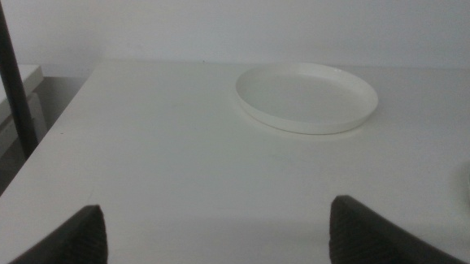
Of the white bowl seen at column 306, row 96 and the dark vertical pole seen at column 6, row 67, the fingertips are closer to the dark vertical pole.
